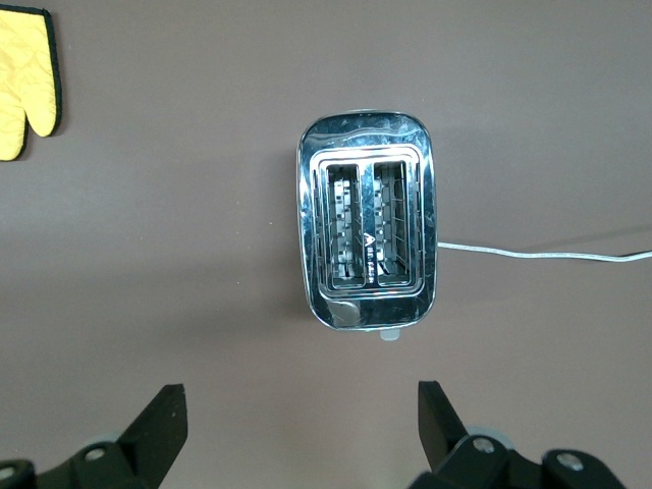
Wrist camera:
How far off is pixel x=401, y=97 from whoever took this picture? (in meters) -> about 0.596 meters
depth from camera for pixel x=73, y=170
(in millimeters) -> about 619 millimeters
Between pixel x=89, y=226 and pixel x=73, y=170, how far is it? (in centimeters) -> about 9.1 centimeters
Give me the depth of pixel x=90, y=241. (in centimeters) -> about 63.3 centimeters
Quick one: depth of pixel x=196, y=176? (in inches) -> about 24.3 inches
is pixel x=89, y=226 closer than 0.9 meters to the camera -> yes
